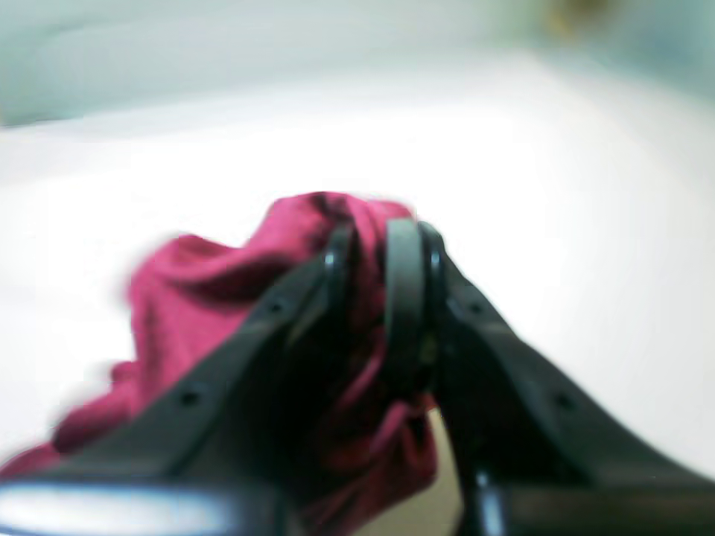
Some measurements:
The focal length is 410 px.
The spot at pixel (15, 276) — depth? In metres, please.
approximately 0.367 metres
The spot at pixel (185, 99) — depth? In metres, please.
approximately 0.523 metres
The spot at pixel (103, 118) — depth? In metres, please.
approximately 0.510 metres
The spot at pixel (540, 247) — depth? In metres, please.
approximately 0.342 metres
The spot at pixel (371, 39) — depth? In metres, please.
approximately 0.532 metres
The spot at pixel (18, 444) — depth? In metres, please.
approximately 0.274 metres
